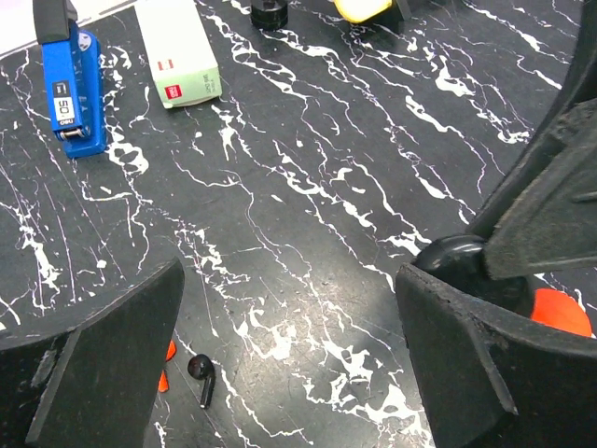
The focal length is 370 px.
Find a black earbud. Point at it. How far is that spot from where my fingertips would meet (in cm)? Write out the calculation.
Where the fingertips would meet: at (287, 273), depth: about 14.9 cm
Black earbud: at (200, 368), depth: about 23.5 cm
Ahead = object depth - fingertip depth = 23.5 - 14.9 = 8.6 cm
Right of the fingertips: about -5.7 cm
Down from the fingertips: about 7.2 cm
Straight-line distance = sqrt(ahead^2 + right^2 + down^2) = sqrt(8.6^2 + (-5.7)^2 + 7.2^2) = 12.6 cm
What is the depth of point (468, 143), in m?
0.34
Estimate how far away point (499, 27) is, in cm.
40.9
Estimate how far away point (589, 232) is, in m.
0.12
